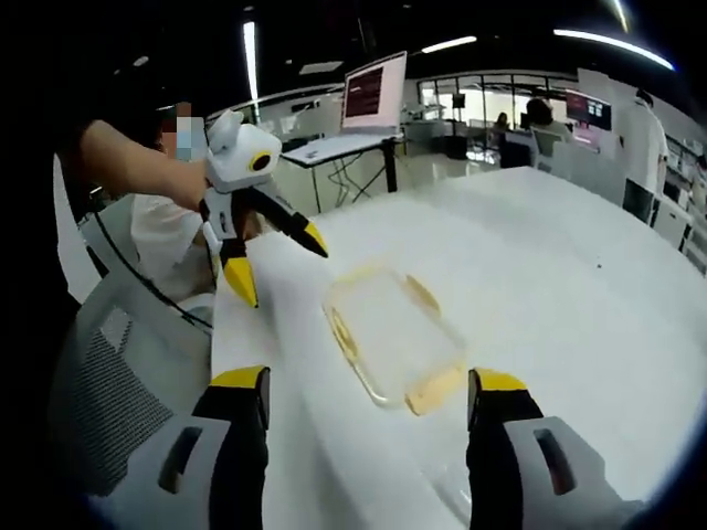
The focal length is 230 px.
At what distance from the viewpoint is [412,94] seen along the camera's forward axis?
4.268 meters

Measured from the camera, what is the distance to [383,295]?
0.291m

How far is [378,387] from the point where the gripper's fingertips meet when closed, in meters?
0.084

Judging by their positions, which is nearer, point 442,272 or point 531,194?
point 442,272

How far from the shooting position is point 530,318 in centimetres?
21.9

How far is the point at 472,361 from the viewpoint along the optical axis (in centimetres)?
19.7

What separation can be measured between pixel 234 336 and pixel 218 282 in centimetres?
16.1

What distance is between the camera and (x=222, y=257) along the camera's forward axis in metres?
0.194

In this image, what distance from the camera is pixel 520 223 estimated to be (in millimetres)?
393

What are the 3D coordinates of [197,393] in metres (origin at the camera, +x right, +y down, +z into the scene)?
(-0.202, 0.153, 0.203)

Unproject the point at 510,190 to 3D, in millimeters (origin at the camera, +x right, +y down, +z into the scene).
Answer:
(424, -225, 548)

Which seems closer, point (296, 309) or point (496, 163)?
point (296, 309)

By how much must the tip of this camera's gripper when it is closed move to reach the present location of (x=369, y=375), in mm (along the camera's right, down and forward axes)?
(-5, 46, 77)

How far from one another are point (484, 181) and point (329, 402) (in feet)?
2.336

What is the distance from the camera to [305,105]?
165.37 inches

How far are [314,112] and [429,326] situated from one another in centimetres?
545.4

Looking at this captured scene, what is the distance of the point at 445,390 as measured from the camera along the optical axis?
176mm

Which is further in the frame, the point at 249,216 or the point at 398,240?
the point at 398,240

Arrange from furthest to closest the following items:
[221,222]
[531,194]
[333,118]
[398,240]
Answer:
[333,118]
[531,194]
[398,240]
[221,222]

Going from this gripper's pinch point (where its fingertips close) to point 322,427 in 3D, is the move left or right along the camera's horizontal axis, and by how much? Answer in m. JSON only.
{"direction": "left", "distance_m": 0.046}

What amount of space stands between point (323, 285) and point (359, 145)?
372 mm

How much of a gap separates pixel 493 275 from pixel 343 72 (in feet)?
18.983

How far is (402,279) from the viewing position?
0.309 m

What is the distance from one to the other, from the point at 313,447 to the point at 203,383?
0.170m

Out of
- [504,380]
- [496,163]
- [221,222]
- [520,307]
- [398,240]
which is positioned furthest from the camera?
[496,163]

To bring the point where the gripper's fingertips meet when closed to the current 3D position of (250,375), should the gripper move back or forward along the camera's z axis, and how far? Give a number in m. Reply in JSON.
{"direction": "back", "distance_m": 0.035}

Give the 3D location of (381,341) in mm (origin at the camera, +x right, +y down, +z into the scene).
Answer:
(20, 76, 235)
